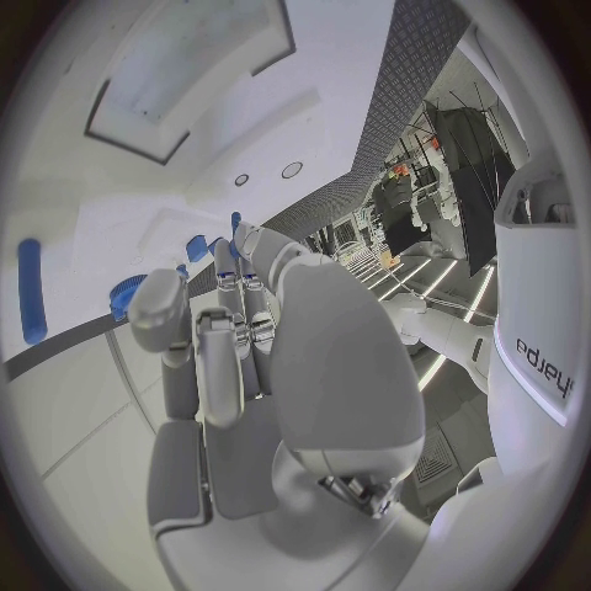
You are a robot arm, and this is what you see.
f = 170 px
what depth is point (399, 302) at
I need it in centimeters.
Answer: That's 41.5 cm.
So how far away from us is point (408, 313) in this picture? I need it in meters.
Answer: About 0.391 m.
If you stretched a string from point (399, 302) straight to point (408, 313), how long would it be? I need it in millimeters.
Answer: Straight line: 37 mm.
